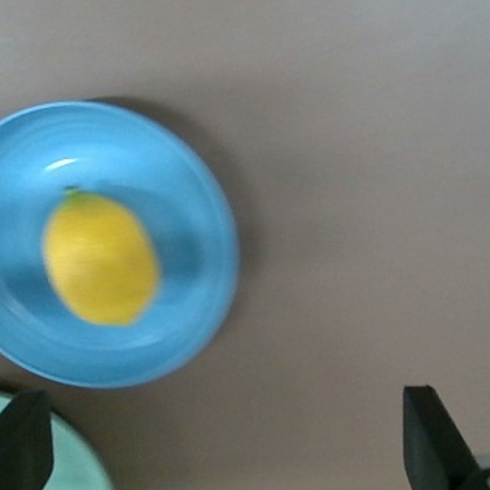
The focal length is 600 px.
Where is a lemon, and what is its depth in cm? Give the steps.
Pixel: (101, 260)
Endpoints: (46, 224), (153, 296)
Size in the image = sqrt((153 - 46)^2 + (296 - 224)^2) = 129 px
True size ≈ 7.8 cm
Depth = focal length * true size / size in the image = 600 * 7.8 / 129 = 36.3 cm
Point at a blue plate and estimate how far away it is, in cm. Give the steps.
Pixel: (11, 176)
Endpoints: (87, 102), (87, 385)
Size in the image = 385 - 102 = 283 px
True size ≈ 19.8 cm
Depth = focal length * true size / size in the image = 600 * 19.8 / 283 = 42.0 cm
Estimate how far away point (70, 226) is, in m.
0.36
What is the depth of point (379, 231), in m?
0.40
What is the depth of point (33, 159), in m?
0.40
